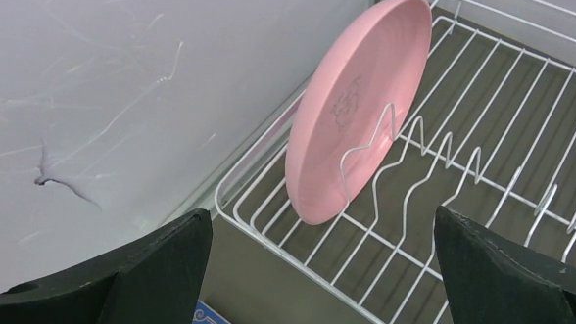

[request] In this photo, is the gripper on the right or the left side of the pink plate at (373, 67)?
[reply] left
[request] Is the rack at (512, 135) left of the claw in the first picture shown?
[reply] No
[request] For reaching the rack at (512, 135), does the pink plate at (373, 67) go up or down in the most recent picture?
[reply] down
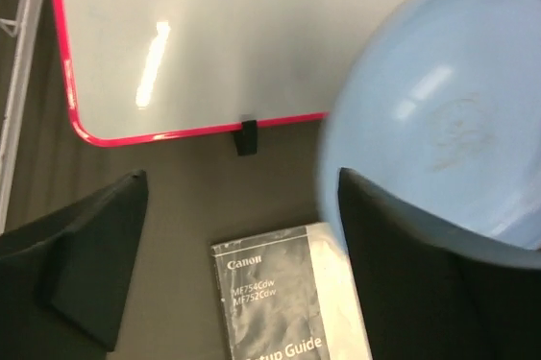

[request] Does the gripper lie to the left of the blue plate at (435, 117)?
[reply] Yes
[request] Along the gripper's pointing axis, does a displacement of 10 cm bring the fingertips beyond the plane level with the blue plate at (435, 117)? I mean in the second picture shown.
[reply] Yes
